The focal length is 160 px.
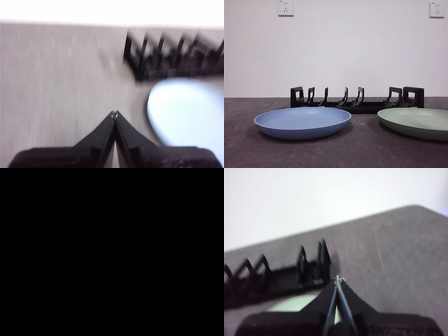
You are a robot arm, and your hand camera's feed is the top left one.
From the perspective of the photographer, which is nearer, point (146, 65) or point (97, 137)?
point (97, 137)

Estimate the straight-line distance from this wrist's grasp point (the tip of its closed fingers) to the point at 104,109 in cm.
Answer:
16.0

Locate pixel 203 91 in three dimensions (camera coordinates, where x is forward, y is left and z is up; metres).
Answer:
(0.351, -0.195, -0.017)

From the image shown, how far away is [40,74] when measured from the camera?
0.35m

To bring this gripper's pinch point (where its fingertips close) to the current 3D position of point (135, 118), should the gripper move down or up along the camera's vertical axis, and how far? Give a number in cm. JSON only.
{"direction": "down", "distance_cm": 3.5}

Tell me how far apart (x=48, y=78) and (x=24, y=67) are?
0.07 meters

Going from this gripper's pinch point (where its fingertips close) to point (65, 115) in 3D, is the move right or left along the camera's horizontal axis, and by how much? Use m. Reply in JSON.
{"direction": "left", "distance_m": 0.084}

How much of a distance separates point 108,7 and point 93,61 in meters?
0.37

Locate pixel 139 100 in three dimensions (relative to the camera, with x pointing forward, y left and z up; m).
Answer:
(0.320, -0.050, -0.034)

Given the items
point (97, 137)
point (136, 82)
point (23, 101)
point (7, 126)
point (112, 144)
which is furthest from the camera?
point (136, 82)

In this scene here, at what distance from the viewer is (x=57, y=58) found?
410 mm

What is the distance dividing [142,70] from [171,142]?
0.17 m

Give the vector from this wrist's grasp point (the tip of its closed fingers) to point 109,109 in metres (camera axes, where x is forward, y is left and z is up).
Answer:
(0.160, 0.010, -0.019)

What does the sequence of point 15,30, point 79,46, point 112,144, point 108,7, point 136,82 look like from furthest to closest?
point 108,7 > point 15,30 > point 79,46 > point 136,82 > point 112,144

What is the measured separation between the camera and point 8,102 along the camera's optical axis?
0.28m

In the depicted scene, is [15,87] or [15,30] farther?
[15,30]

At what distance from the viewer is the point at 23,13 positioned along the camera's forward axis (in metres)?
0.61

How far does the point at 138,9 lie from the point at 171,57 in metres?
0.41

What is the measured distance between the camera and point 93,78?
361mm

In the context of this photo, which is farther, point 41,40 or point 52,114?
point 41,40

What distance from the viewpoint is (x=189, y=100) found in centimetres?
33.4

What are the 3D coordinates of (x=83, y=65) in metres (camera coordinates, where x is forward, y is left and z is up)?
(0.402, 0.080, 0.049)

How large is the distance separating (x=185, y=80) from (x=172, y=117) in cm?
14.6

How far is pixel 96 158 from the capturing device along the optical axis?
0.06 meters

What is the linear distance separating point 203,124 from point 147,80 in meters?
0.15

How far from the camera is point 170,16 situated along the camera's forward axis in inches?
30.60

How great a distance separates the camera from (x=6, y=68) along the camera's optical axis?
0.36 m
